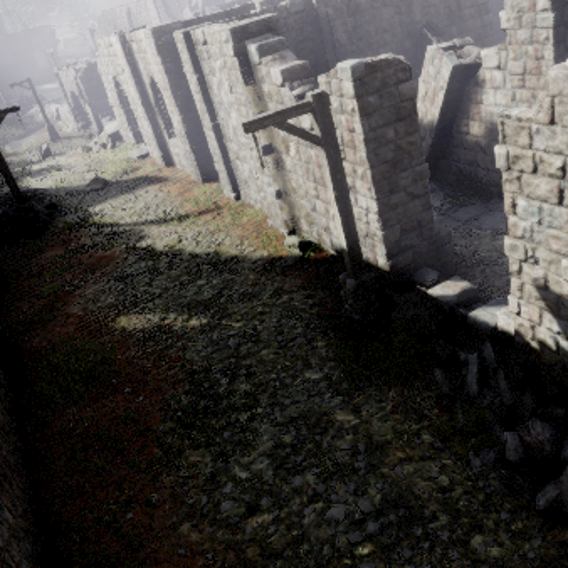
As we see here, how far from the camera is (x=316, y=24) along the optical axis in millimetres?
18852

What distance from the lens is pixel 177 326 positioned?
503 inches

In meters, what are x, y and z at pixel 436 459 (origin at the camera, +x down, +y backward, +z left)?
(2.48, -7.76, -2.20)

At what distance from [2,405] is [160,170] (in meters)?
18.7

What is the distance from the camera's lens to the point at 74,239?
20.2 meters

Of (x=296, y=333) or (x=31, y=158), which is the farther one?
(x=31, y=158)

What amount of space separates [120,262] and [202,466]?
978cm

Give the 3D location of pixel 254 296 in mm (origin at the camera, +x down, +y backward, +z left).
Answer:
(260, -13216, 671)

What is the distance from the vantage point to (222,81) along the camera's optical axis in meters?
16.1

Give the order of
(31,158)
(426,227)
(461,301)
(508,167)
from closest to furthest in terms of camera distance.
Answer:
(508,167) → (461,301) → (426,227) → (31,158)

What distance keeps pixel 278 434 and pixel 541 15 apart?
991 centimetres

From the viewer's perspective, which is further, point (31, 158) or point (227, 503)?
point (31, 158)

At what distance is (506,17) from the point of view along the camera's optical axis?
11388mm

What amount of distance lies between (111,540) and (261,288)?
6.76 meters

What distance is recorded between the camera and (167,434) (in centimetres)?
955

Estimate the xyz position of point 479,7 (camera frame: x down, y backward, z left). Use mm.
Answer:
(-11783, -21421, -8344)

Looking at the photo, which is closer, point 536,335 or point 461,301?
point 536,335

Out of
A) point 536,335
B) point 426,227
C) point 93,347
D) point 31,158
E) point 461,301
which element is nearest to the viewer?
point 536,335

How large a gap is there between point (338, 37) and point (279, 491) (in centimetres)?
1628

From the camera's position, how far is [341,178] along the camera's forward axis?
935 centimetres

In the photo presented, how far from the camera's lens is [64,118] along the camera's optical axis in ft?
158

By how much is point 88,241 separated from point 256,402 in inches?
486

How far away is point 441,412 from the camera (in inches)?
333
